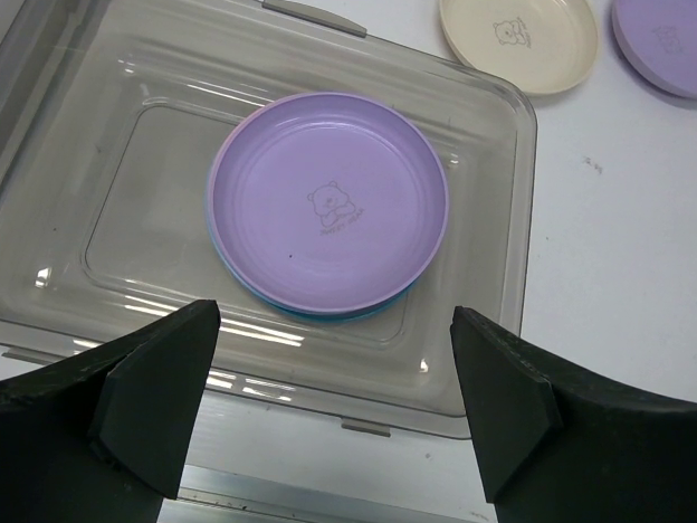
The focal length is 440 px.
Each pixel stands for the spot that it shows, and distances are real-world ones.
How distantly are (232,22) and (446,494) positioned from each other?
1.480 ft

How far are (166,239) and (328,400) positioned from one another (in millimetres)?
208

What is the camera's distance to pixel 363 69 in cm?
41.4

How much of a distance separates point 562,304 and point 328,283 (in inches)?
9.73

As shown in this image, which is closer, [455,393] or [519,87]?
[455,393]

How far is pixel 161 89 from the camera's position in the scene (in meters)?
0.424

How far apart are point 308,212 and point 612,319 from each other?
329 millimetres

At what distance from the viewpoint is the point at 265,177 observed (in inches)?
14.94

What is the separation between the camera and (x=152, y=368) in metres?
0.102

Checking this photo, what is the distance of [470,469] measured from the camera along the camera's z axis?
1.259ft

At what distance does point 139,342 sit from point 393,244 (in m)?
0.286

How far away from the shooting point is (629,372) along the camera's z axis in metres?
0.434

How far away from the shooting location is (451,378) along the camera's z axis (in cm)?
40.1

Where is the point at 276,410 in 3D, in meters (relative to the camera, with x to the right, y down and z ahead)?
(-0.061, 0.126, 0.369)

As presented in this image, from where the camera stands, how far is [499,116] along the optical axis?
1.293 feet

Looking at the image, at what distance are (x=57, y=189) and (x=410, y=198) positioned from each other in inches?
12.20

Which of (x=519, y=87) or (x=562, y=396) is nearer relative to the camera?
(x=562, y=396)

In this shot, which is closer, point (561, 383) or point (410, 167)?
point (561, 383)

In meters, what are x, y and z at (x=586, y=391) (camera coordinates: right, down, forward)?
(0.041, 0.022, 0.074)

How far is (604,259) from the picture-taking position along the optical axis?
46.3 cm

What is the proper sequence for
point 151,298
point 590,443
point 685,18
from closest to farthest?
point 590,443 < point 151,298 < point 685,18

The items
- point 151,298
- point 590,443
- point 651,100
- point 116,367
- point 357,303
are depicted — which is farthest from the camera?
point 651,100

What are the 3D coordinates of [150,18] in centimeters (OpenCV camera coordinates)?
(-19.7, -24.1, 43.4)
